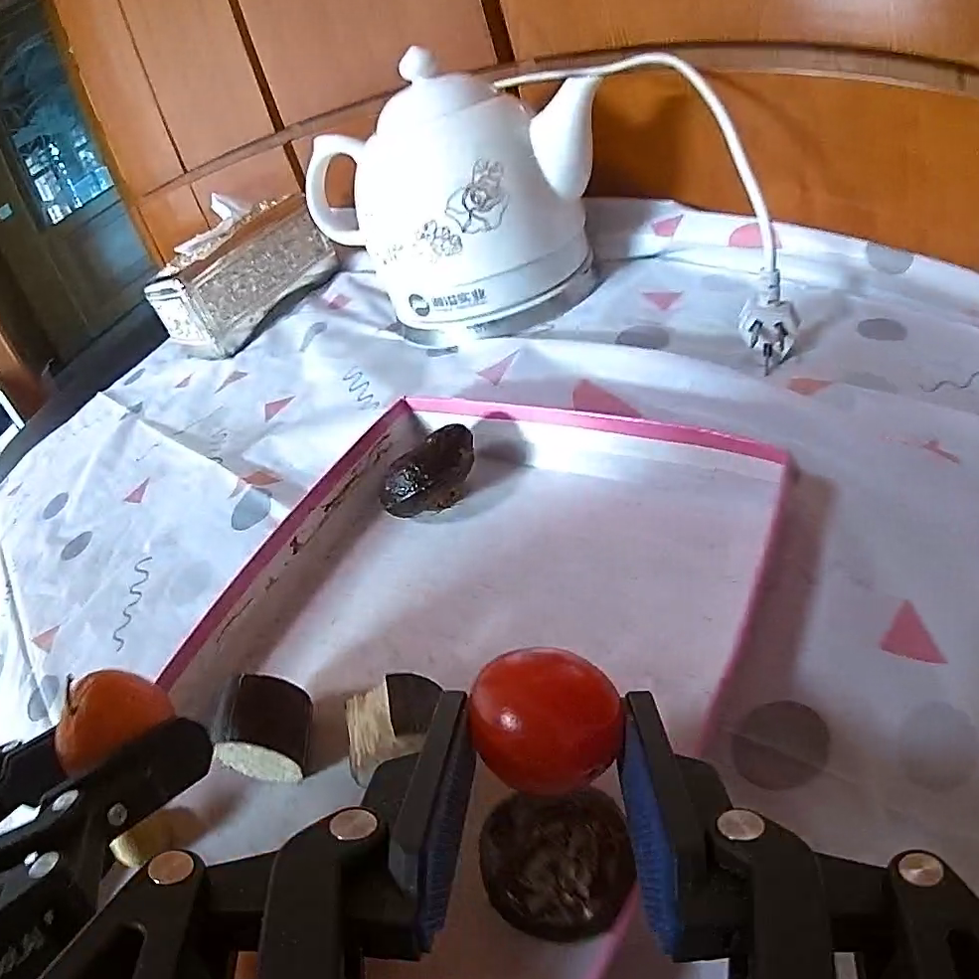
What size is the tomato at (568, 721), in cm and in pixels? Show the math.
Real size ≈ 2.9 cm
Endpoints: (469, 721), (622, 721)
Size in pixels = 622 - 469 = 153 px
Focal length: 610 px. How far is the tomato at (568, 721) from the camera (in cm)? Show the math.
Distance from the camera = focal length · real size / size in pixels = 610 · 2.9 / 153 = 11.6 cm
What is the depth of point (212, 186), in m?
0.77
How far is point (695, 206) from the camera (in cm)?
39.3
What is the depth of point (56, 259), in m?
2.63
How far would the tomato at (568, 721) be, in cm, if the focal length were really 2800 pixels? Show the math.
Distance from the camera = focal length · real size / size in pixels = 2800 · 2.9 / 153 = 53.1 cm
